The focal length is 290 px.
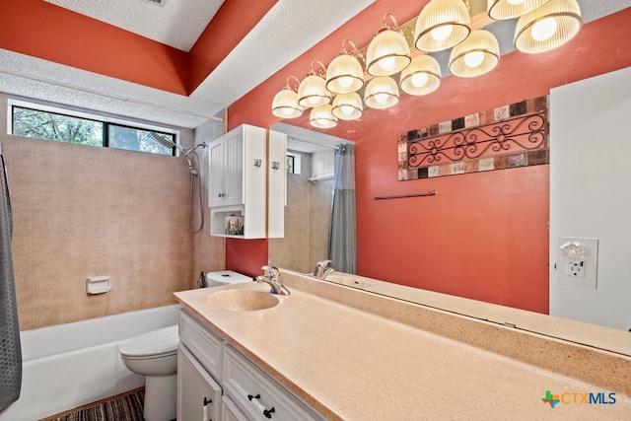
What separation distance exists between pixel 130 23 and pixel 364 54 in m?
1.76

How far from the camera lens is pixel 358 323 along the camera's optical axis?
3.80 ft

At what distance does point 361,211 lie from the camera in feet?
4.56

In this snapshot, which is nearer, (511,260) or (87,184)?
(511,260)

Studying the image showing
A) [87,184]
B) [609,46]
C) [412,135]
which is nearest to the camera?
[609,46]

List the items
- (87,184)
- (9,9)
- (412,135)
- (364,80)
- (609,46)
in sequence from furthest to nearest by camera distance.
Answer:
(87,184) → (9,9) → (364,80) → (412,135) → (609,46)

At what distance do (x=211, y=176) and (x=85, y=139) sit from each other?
136cm

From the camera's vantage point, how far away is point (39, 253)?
242 centimetres

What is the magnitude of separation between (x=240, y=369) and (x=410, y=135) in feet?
3.71

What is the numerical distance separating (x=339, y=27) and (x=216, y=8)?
934 mm

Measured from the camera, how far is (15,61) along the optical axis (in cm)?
185

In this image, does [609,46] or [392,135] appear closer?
[609,46]

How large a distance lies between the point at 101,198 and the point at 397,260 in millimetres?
2850

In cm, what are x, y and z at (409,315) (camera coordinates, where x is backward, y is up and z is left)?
(-113, -42, -37)

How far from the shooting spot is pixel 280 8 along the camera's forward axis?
1472mm

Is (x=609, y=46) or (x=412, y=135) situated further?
(x=412, y=135)

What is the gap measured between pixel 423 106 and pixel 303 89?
74 cm

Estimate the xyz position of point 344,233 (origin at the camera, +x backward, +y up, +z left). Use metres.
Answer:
(-1.50, -0.12, -0.15)

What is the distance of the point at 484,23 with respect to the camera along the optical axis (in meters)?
1.01

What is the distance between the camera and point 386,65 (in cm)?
126

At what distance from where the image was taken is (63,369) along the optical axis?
6.76 ft

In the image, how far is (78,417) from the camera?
78.7 inches

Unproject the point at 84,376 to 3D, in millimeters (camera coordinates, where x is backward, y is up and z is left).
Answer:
(-2127, -1235, 1724)
